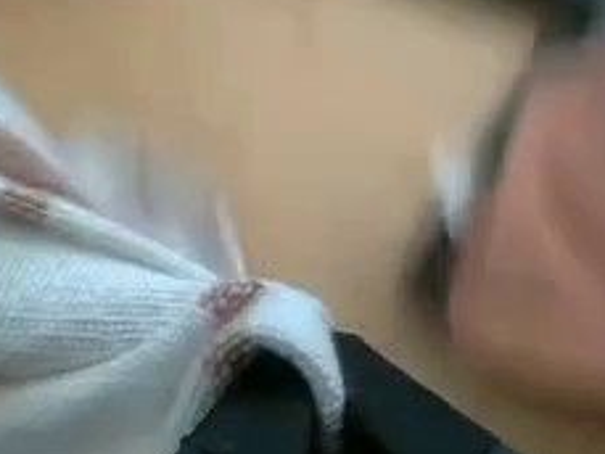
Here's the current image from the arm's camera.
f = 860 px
Judging by eye, the point at 344,112 is 0.428 m from the camera.
The camera's distance to the point at 524,381 comes out to 0.350 m.
Looking at the point at 418,431 and the point at 247,48, the camera sits closer to the point at 418,431.
Comparing how far the point at 582,62 and the point at 247,17 are from the camera, the farther is the point at 247,17.
From the lens, the point at 571,428 is about 0.341 m away.
A straight line from the point at 524,381 to the point at 247,48 would be 0.219 m long.
